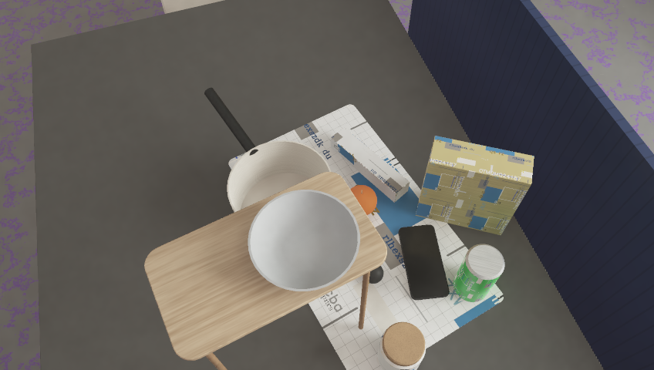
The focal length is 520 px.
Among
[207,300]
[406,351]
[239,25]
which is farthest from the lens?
[239,25]

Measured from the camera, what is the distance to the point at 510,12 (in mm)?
1156

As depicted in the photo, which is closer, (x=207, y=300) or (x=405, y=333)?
(x=207, y=300)

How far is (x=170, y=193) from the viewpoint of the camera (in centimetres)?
110.8

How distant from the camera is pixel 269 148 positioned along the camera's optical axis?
104.0 centimetres

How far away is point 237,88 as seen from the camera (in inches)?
49.59

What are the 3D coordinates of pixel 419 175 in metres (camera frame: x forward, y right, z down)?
(1.116, 0.201, -0.021)

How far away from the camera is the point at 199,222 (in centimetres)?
106.9

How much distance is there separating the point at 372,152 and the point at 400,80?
256 mm

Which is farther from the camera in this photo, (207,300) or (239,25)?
(239,25)

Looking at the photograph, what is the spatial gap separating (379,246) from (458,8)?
935 mm

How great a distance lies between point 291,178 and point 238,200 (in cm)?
12.8

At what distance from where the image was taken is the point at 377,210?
107.2 cm

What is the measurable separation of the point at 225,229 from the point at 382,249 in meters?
0.212

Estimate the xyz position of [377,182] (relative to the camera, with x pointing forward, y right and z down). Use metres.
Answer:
(1.081, 0.106, -0.006)

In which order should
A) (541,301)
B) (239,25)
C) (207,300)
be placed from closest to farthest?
(207,300)
(541,301)
(239,25)

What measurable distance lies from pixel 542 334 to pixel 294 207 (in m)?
0.547

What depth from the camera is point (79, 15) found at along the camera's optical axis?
7.872ft

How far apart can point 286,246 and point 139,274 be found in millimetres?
466

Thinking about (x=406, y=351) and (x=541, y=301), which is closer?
(x=406, y=351)

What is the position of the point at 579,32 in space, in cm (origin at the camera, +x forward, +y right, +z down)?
(226.1, 110.4, -66.6)

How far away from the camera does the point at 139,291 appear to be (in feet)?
3.261

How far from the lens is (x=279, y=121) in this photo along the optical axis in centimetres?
120.3
